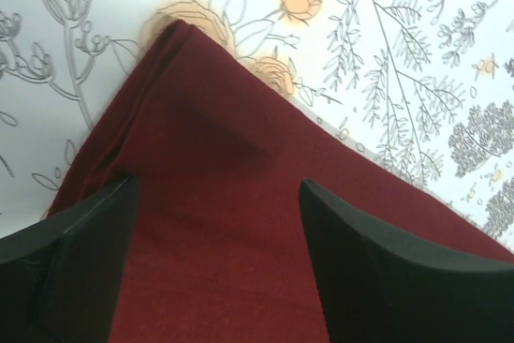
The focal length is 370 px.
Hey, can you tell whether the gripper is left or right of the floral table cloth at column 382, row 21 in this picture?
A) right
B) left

B

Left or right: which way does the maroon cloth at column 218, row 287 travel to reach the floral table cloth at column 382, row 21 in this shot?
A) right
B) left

A

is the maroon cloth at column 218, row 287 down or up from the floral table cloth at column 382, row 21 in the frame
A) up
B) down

B

